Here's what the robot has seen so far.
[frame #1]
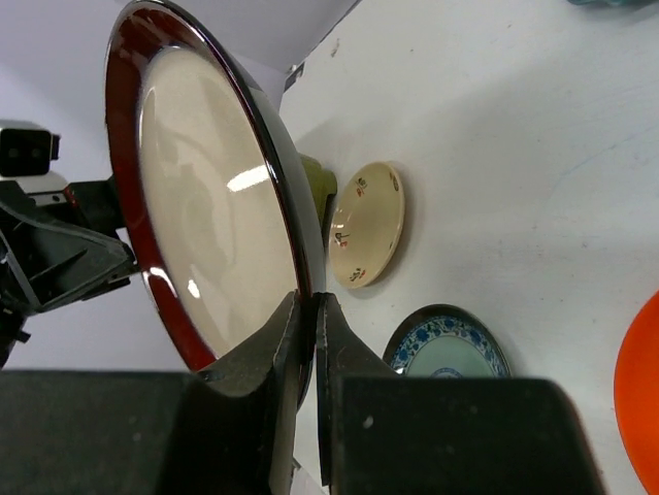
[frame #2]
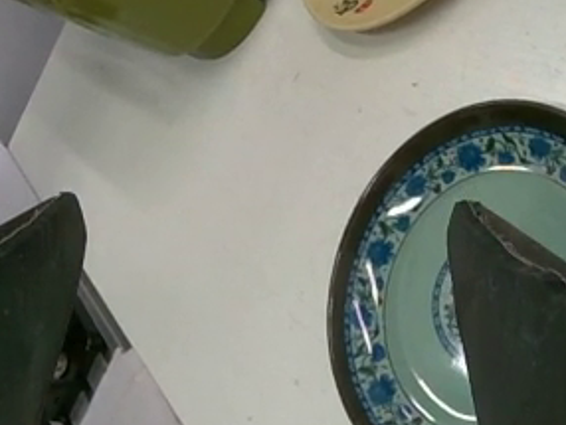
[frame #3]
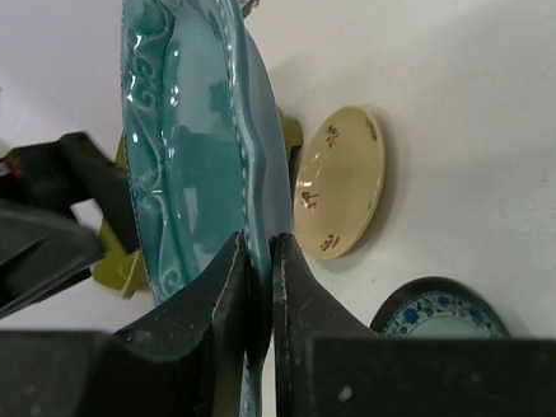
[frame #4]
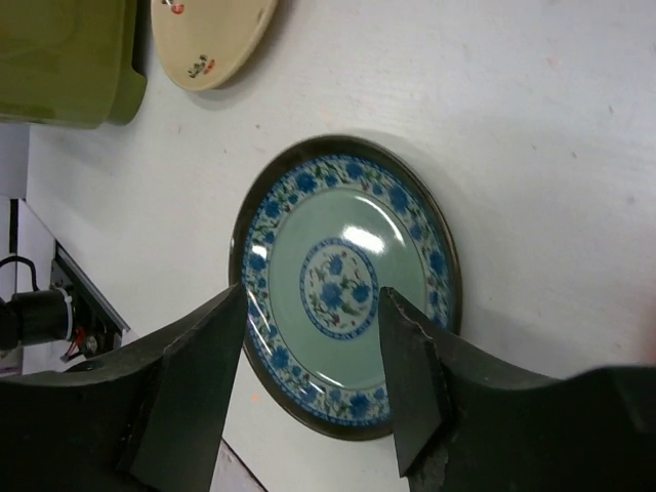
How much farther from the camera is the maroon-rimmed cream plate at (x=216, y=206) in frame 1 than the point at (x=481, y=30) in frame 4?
4.9 centimeters
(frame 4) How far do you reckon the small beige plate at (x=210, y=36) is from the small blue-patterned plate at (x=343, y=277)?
20.2 centimeters
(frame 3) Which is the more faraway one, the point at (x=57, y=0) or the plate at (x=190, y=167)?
The point at (x=57, y=0)
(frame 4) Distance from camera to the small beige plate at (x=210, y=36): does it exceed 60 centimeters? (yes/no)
No
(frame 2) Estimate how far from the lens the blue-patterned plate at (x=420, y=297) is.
33.2 centimeters
